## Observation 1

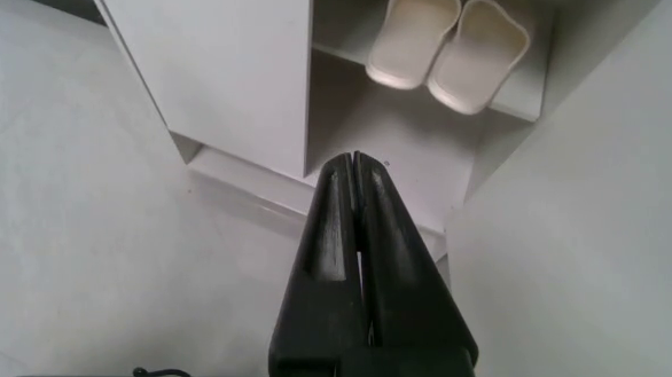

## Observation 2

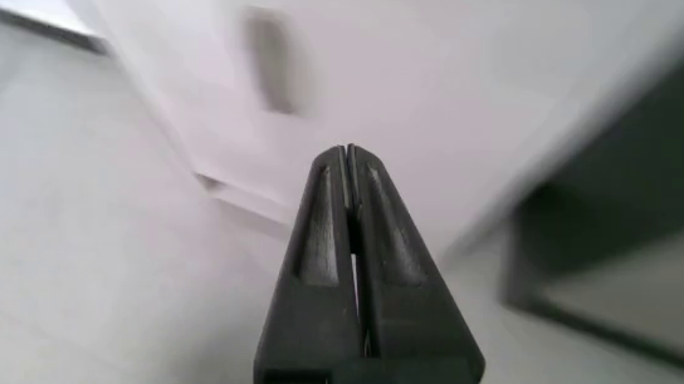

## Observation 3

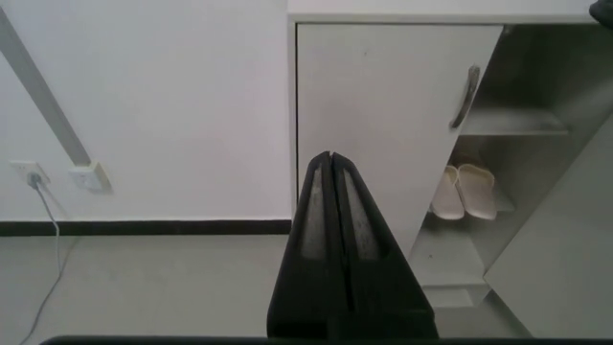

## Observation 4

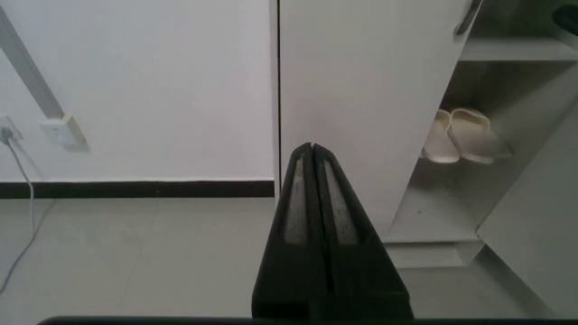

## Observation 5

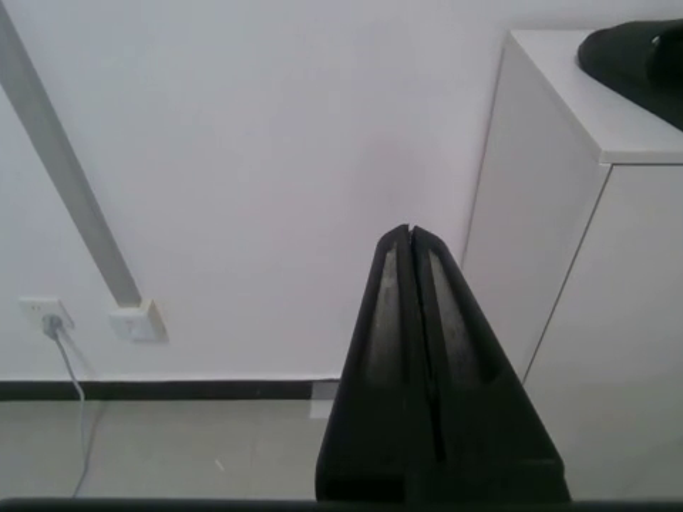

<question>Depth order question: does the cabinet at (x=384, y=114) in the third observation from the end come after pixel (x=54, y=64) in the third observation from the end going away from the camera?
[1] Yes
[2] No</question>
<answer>[2] No</answer>
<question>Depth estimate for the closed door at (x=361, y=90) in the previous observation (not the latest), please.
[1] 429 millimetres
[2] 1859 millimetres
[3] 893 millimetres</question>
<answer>[1] 429 millimetres</answer>
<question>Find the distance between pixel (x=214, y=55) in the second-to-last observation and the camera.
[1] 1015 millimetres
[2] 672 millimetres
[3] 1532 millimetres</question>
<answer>[2] 672 millimetres</answer>
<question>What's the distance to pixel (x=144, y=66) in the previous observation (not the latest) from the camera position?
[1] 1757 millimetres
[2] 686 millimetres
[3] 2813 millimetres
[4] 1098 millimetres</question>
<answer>[2] 686 millimetres</answer>
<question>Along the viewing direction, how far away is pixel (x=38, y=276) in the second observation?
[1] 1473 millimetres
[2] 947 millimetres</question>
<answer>[2] 947 millimetres</answer>
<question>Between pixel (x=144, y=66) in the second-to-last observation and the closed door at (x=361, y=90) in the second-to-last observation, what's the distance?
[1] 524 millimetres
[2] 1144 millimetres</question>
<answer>[1] 524 millimetres</answer>
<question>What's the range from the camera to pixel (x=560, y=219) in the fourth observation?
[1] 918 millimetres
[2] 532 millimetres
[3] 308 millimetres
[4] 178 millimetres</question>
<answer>[2] 532 millimetres</answer>
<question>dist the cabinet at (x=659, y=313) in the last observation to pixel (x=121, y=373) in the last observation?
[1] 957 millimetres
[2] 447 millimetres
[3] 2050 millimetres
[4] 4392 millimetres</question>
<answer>[1] 957 millimetres</answer>
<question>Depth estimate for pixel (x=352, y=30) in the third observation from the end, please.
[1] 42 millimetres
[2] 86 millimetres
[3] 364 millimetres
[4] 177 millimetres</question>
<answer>[3] 364 millimetres</answer>
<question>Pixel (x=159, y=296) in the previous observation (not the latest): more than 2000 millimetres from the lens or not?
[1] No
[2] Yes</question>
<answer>[1] No</answer>
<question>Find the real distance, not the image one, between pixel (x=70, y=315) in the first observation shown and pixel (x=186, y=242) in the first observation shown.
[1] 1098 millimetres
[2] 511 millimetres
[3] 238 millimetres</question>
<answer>[3] 238 millimetres</answer>
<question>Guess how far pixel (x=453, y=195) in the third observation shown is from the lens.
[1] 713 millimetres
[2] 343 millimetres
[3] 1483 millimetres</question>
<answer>[1] 713 millimetres</answer>
